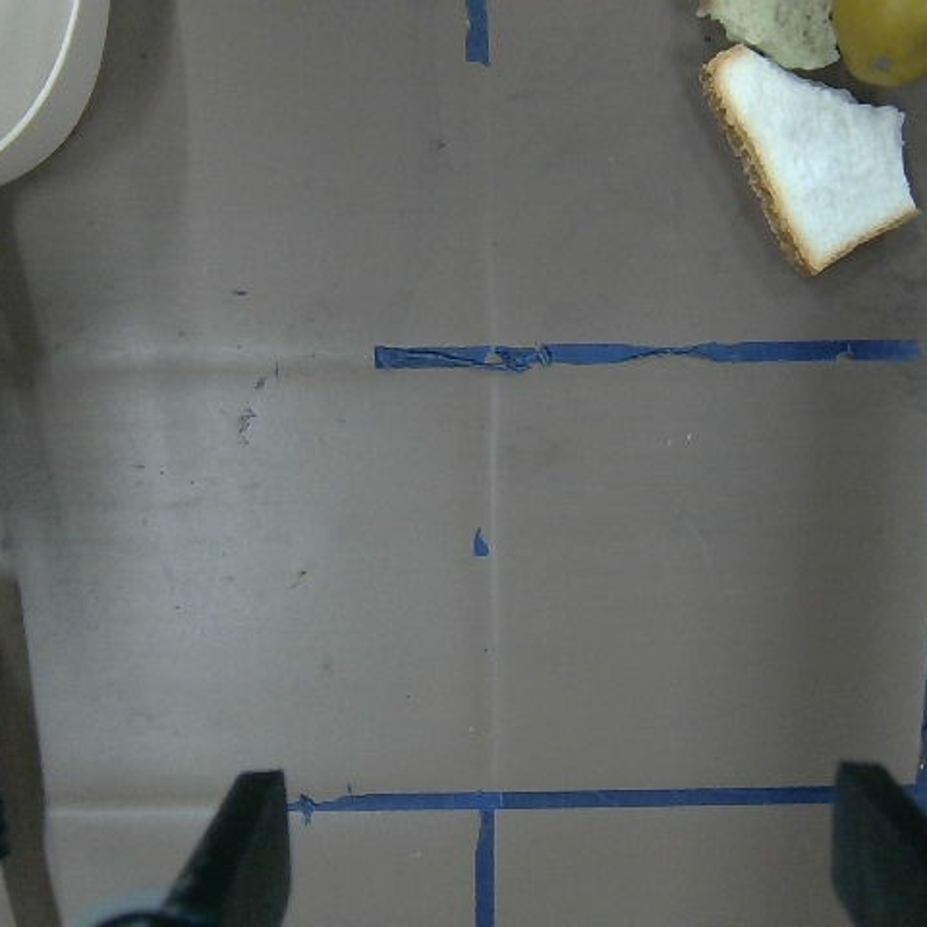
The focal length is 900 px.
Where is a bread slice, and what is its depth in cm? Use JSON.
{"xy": [817, 149], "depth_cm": 40.8}
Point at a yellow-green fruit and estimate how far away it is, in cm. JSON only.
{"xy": [895, 39], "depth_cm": 36.6}
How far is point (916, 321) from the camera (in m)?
0.439
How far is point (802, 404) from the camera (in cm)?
44.6
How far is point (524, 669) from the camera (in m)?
0.472
